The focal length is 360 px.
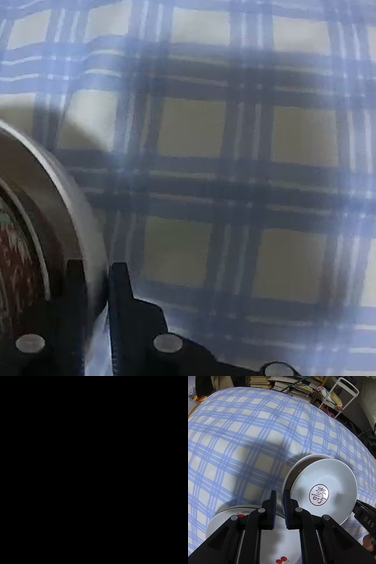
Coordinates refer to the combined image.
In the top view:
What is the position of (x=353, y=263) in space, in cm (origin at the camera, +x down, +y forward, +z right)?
(3.1, 13.9, 7.1)

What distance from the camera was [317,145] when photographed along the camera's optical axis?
14.9 cm

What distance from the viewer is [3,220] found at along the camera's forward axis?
0.100m

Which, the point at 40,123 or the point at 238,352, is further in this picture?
the point at 40,123

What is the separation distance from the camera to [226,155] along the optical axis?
152mm

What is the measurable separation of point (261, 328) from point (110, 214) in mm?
80

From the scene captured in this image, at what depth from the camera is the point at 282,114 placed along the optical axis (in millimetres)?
154

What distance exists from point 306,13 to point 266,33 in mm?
27

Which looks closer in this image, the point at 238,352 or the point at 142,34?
the point at 238,352

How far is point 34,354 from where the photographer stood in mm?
70

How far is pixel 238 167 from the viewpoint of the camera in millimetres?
151

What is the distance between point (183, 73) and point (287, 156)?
0.060 m

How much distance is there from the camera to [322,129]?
0.150 meters

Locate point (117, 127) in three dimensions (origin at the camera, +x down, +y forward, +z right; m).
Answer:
(-0.027, 0.157, -0.031)

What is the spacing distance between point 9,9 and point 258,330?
21.4 centimetres

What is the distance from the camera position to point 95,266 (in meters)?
0.118
